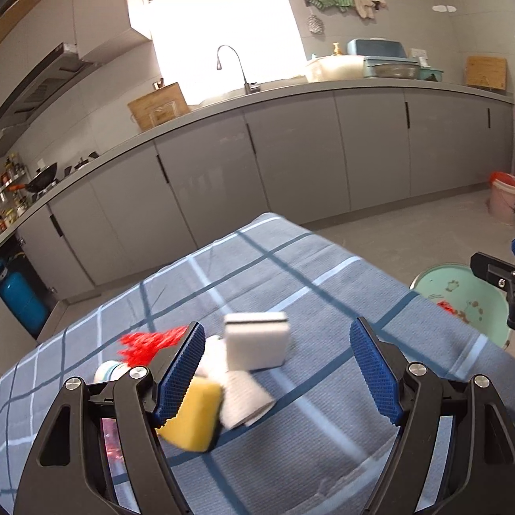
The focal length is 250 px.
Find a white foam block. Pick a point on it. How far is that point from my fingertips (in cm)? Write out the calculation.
Where the fingertips would meet: at (274, 324), depth ≈ 13.1 cm
White foam block: at (257, 338), depth ≈ 20.4 cm
Forward = object depth - fingertip depth = 20.4 - 13.1 = 7.3 cm
Right of the fingertips ≈ -1.5 cm
Down from the fingertips ≈ 3.3 cm
Total distance = √(forward² + right² + down²) = √(7.3² + (-1.5)² + 3.3²) = 8.2 cm
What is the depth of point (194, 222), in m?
1.19
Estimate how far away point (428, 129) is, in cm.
103.2
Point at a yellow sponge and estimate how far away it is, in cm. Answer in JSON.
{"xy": [191, 430], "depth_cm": 15.8}
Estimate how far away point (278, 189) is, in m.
1.16
